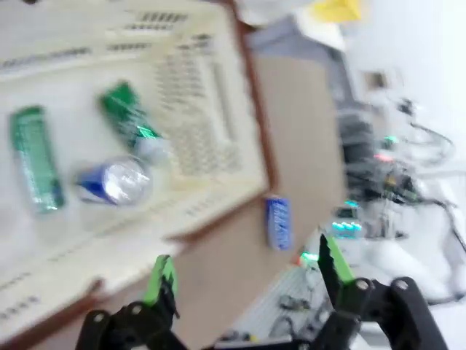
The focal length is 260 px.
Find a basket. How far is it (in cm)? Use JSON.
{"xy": [67, 49], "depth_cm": 24.5}
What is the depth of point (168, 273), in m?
0.129
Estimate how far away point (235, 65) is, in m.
0.292
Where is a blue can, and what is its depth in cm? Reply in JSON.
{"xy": [280, 240], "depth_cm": 63.2}
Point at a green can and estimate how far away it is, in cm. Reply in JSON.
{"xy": [31, 142], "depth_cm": 23.8}
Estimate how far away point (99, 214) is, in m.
0.345
